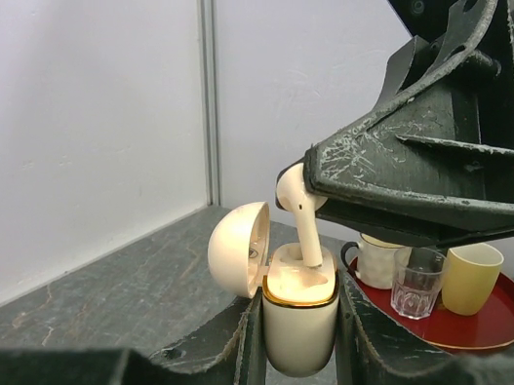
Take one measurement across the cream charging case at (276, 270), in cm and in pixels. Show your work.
True span ≈ 5.1 cm
Edge pixels: (235, 209), (331, 353)
Span in pixels = √((331 - 235)² + (353 - 209)²) = 173 px
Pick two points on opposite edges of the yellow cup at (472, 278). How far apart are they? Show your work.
True span ≈ 7.0 cm
Edge pixels: (447, 271), (493, 285)
Span in pixels = √((493 - 447)² + (285 - 271)²) = 48 px
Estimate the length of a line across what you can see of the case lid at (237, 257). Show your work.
True span ≈ 2.7 cm
Edge pixels: (235, 292), (241, 206)
Span in pixels = √((241 - 235)² + (292 - 206)²) = 86 px
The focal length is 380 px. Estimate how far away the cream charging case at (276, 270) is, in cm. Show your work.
Distance from the camera = focal length · true span / span in pixels = 380 · 5.1 / 173 = 11.2 cm
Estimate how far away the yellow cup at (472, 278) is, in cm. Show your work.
Distance from the camera = focal length · true span / span in pixels = 380 · 7.0 / 48 = 55.4 cm
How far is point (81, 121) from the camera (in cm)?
63.9
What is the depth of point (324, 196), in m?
0.112
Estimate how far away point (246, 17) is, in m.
0.787
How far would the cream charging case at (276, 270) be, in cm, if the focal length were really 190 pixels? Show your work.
Distance from the camera = focal length · true span / span in pixels = 190 · 5.1 / 173 = 5.6 cm
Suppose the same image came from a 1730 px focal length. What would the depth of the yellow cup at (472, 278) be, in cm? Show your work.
Distance from the camera = focal length · true span / span in pixels = 1730 · 7.0 / 48 = 252.3 cm
